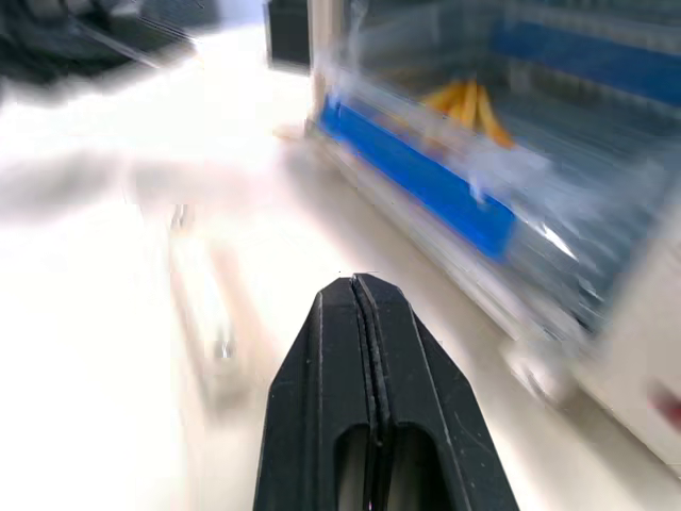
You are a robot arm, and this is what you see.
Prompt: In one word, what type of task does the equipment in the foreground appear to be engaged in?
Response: Manipulation

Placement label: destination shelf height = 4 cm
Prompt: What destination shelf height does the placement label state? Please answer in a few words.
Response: 4 cm

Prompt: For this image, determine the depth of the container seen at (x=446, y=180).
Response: 18.5 centimetres.

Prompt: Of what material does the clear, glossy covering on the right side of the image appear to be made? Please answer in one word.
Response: Plastic

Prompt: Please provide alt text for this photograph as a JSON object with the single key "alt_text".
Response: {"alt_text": "A closed black gripper points over a bright, blurred white surface, beside a clear-fronted container with a blue strip and yellow-orange items inside."}

